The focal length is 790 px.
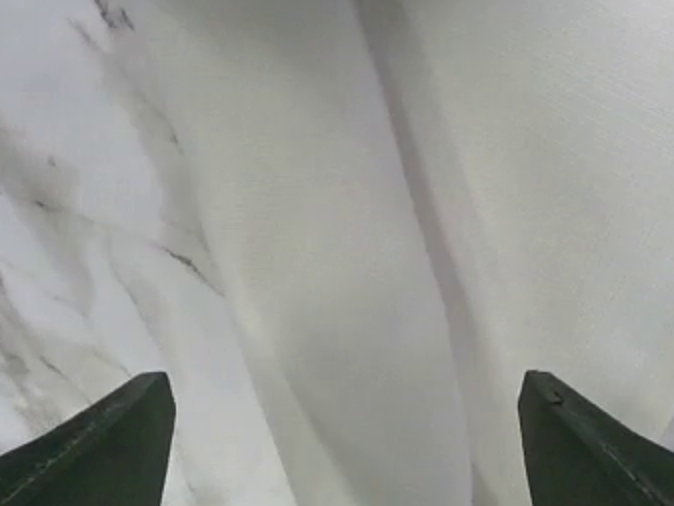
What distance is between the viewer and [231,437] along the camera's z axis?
9.45 inches

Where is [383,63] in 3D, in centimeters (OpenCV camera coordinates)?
(1.2, -4.7, 19.7)

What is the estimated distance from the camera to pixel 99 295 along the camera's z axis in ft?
0.814

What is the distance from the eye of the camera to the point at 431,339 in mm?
201

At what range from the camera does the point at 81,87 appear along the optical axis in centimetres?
23.4

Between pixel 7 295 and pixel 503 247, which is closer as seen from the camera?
pixel 503 247

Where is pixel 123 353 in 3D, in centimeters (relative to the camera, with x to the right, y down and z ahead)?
(-6.7, 3.2, 25.0)

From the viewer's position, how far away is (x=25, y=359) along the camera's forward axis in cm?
26.7

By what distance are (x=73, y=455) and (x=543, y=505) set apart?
0.075 m

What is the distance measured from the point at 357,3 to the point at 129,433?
0.400 feet

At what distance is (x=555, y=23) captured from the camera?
179 mm

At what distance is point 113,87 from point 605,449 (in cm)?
17.9

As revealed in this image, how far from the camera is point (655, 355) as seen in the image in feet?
0.607

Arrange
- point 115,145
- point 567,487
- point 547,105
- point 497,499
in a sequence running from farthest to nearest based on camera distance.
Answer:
1. point 115,145
2. point 497,499
3. point 547,105
4. point 567,487

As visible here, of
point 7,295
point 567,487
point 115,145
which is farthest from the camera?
point 7,295

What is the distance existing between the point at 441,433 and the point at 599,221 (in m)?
0.068

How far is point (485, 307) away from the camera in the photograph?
0.200 metres

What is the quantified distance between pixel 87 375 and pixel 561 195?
16.2 centimetres

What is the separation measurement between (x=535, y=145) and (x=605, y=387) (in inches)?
2.46

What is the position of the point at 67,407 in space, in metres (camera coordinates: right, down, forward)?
(-0.090, 0.052, 0.264)

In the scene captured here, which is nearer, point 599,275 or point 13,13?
point 599,275

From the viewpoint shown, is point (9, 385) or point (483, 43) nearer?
point (483, 43)

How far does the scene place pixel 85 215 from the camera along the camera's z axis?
9.59 inches
